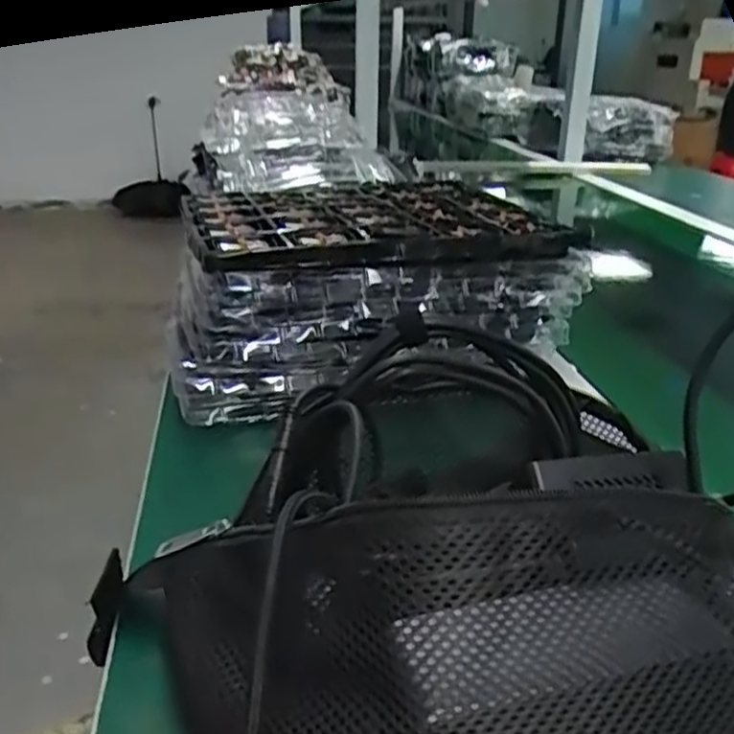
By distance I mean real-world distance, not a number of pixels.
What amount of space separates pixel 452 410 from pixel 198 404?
0.608ft

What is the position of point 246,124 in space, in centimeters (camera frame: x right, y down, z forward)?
(-19.1, -38.5, 117.1)

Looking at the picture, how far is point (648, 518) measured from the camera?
0.277 meters

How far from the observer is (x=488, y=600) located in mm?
255

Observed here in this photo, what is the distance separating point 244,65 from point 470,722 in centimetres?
166.3

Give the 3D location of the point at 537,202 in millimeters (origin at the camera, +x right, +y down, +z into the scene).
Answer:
(380, -367, 1648)

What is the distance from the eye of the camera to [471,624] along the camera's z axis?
0.252 meters

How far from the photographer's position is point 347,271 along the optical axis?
0.488 metres

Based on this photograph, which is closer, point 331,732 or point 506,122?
point 331,732

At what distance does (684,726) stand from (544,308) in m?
0.339

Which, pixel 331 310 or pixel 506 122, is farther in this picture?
pixel 506 122

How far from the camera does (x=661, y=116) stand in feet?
5.502

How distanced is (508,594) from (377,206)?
41.9cm

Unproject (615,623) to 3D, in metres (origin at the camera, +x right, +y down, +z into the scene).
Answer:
(0.089, 0.092, 0.265)

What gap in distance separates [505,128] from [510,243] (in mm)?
1514

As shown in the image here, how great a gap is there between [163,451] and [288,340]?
4.95 inches

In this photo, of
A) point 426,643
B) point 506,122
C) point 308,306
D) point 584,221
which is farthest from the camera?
point 506,122

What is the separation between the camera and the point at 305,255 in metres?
0.474

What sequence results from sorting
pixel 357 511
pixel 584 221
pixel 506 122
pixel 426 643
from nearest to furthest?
pixel 426 643, pixel 357 511, pixel 584 221, pixel 506 122

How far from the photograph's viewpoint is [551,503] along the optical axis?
0.884 ft

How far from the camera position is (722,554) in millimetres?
281

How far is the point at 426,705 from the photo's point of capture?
24.4cm

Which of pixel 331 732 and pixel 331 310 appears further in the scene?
pixel 331 310
